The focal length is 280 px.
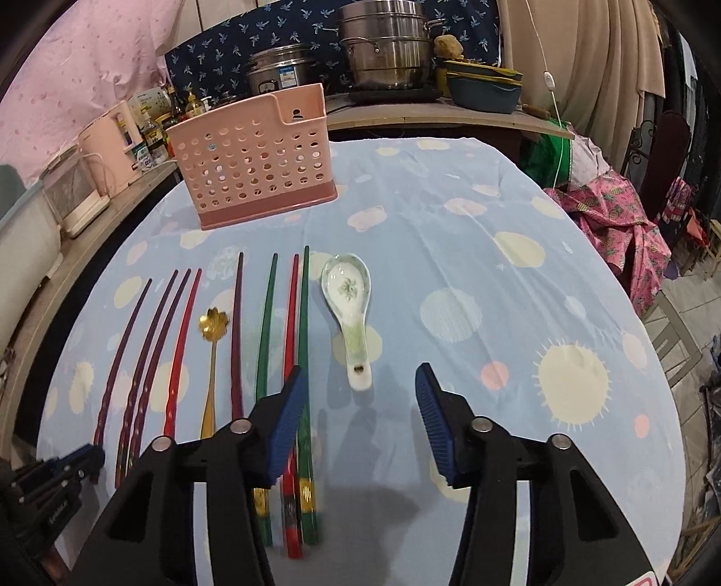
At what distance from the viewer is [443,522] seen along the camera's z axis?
0.110 metres

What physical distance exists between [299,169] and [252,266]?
13.2 centimetres

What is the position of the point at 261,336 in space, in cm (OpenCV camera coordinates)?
(-7.6, 2.5, 19.9)

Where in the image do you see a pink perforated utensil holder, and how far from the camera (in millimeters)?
(256, 162), 270 millimeters

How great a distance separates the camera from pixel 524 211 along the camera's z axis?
0.280 m

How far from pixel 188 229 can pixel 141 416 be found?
0.261 meters

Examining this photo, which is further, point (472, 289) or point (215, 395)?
point (472, 289)

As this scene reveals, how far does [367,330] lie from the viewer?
0.196 m

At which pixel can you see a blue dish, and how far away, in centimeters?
(481, 84), 52.1 centimeters

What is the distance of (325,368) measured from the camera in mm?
180

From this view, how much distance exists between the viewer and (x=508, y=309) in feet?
0.636

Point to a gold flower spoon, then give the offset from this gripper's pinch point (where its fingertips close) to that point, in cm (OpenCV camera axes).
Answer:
(213,322), offset (-12.2, -2.1, 7.6)

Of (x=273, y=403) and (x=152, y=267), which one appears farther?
(x=152, y=267)

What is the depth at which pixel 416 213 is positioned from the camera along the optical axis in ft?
0.932

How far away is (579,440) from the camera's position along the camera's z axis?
121mm

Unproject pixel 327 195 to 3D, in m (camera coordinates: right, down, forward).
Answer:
(-0.043, -0.132, 0.324)

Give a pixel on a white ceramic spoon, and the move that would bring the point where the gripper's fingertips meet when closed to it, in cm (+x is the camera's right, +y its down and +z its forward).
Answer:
(347, 283), offset (-1.3, -5.2, 9.7)

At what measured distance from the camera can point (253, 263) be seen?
0.258 meters

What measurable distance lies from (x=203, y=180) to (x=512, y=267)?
34.5 cm

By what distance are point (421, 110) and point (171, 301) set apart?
70.6cm

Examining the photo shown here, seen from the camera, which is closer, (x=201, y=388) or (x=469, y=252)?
(x=201, y=388)
